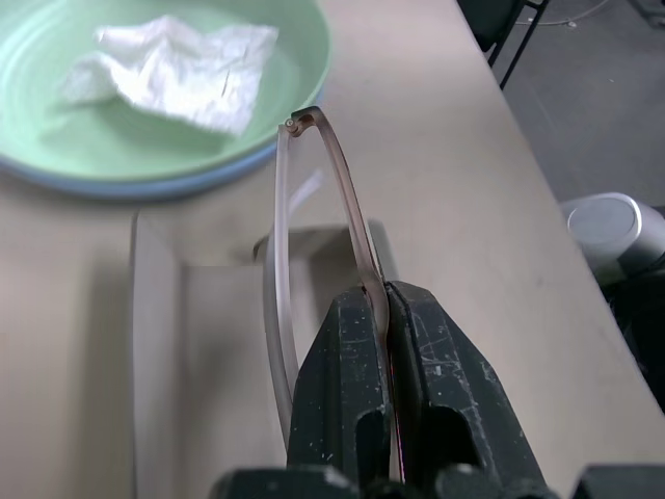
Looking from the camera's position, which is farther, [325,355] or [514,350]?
[514,350]

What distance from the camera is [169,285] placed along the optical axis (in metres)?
0.160

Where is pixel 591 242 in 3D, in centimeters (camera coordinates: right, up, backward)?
(21.4, 0.7, -33.6)

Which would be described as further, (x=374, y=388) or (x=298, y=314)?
(x=298, y=314)

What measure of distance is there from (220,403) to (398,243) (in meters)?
0.103

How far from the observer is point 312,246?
17.4 centimetres

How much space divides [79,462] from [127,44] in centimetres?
19.5

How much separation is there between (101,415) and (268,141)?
0.128 metres

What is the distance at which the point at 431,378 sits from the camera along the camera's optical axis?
0.064 m

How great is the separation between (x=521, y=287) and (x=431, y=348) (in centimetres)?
12.9

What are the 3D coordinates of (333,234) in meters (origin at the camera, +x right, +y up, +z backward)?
(0.000, 0.007, -0.168)

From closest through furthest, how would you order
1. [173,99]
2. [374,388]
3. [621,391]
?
[374,388]
[621,391]
[173,99]

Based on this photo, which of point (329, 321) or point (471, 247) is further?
point (471, 247)

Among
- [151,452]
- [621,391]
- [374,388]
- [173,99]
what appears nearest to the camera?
[374,388]

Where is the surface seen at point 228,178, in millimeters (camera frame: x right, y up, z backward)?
(-47, 33, -186)

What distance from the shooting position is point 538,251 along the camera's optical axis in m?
0.192

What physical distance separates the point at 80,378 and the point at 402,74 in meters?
0.225

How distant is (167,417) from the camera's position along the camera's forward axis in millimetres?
138

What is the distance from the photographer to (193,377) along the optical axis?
0.495 feet

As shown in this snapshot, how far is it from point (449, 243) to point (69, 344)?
0.167m

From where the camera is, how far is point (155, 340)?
0.139 meters

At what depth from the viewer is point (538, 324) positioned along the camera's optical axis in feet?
0.564

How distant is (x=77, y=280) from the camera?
0.562 feet
